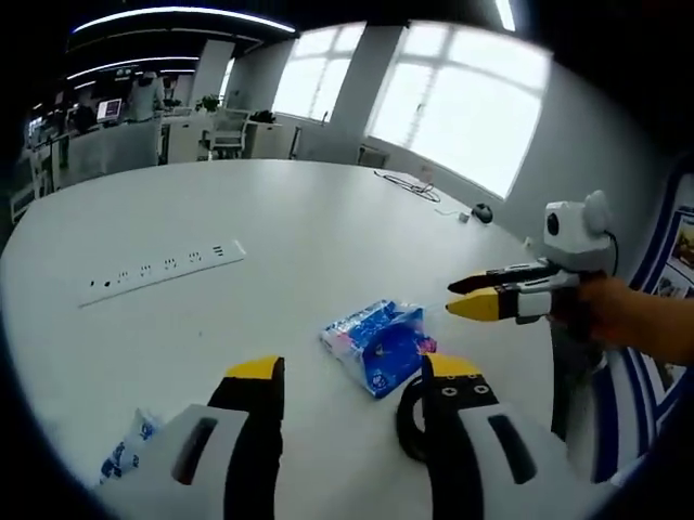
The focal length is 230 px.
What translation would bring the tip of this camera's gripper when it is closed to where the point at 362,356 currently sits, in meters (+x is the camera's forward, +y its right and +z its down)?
(0.092, 0.012, 0.050)

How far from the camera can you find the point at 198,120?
1.90 m

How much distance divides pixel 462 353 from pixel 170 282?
43.2 cm

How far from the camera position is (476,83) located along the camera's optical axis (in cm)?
149.5

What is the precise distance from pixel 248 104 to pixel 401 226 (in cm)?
536.8

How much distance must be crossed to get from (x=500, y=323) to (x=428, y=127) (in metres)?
2.21

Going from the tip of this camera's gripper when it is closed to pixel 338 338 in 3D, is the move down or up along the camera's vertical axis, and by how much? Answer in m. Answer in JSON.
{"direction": "down", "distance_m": 0.040}

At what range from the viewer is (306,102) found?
9.678 ft

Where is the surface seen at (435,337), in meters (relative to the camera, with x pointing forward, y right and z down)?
(0.314, 0.124, 0.120)

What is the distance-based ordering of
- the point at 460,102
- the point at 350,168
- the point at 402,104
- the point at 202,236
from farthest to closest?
the point at 402,104 → the point at 460,102 → the point at 350,168 → the point at 202,236

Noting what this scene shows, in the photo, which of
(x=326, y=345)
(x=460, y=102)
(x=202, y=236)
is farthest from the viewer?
(x=460, y=102)

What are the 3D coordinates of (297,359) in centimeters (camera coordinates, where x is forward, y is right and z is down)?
(22.4, -5.9, 10.9)

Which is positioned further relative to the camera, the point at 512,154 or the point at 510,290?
the point at 512,154

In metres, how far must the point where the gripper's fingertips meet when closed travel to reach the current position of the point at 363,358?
0.11

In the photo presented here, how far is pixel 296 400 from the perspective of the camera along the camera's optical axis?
183 millimetres

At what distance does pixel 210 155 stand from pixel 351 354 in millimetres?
3161

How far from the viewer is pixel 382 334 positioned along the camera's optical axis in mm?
258

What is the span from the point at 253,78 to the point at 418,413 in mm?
6050

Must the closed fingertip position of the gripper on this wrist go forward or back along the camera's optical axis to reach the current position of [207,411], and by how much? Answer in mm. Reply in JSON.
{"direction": "back", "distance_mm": 75}

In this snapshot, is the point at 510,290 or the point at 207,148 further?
the point at 207,148

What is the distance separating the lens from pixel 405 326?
285 millimetres

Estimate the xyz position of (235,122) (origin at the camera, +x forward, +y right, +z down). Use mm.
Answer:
(2266, -1495, -1721)

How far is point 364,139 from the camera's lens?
8.067 ft

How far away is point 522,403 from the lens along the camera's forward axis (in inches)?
8.95

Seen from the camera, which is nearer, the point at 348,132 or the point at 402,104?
the point at 402,104

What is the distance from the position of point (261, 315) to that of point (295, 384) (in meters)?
0.10

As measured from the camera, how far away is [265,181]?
2.077 feet
